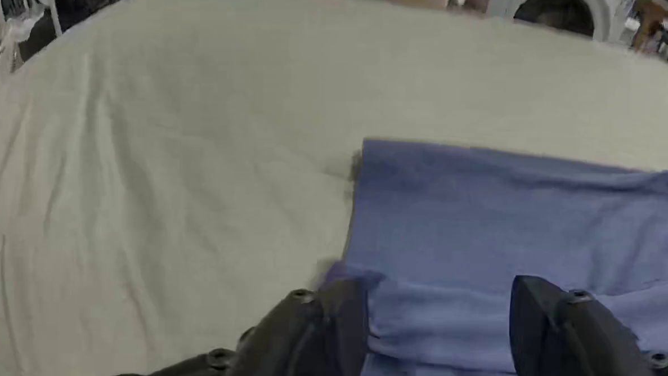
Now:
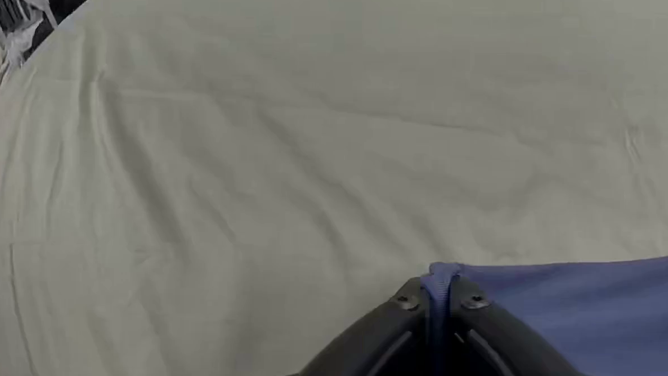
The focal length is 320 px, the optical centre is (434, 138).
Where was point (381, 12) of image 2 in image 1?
[365, 84]
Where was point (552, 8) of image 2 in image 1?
[517, 90]
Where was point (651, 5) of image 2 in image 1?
[613, 86]
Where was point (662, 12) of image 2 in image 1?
[622, 93]
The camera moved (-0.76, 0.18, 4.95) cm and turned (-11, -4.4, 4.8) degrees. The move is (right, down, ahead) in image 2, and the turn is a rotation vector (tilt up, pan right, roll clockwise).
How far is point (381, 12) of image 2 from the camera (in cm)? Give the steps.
In image 1: (365, 84)
Lens distortion: too large to triangulate
Estimated depth: about 32.6 cm
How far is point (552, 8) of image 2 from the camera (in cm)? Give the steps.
In image 1: (517, 90)
Lens distortion: too large to triangulate
Estimated depth: about 37.8 cm
